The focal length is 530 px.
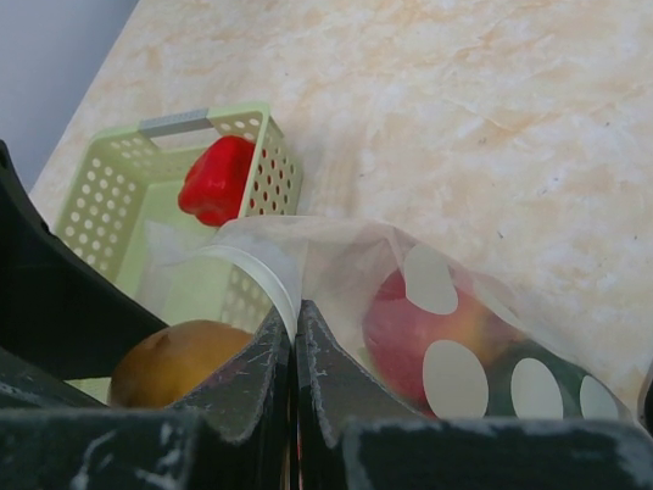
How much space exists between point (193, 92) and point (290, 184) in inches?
9.03

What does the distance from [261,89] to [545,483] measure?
0.558 metres

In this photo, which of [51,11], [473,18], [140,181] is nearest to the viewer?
[473,18]

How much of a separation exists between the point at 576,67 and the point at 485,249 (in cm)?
16.5

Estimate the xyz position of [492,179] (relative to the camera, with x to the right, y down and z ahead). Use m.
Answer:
(0.125, -0.049, 0.400)

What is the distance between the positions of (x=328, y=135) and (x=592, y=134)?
0.219 m

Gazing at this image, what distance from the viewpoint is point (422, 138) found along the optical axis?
1.452 ft

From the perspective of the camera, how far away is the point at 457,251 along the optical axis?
1.272ft

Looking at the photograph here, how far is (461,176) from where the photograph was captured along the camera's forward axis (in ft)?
1.354

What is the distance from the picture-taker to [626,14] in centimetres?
41.3

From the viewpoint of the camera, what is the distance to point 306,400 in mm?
84

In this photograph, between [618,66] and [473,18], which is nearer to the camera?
[618,66]

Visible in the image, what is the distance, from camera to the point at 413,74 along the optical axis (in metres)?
0.476

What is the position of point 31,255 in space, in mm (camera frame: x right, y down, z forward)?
(-114, 4, 198)

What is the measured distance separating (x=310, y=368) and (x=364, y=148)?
1.266ft

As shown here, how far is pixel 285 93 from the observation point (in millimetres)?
535

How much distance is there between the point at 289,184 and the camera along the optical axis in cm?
45.5

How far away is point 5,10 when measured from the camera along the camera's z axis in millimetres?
652

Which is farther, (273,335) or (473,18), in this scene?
(473,18)

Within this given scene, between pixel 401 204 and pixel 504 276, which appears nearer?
pixel 504 276

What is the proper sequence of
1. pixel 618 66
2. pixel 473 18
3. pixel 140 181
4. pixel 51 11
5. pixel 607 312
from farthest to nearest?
1. pixel 51 11
2. pixel 140 181
3. pixel 473 18
4. pixel 618 66
5. pixel 607 312

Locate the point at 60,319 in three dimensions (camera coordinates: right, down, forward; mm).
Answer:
(-106, 30, 206)

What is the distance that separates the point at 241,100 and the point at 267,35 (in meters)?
0.089
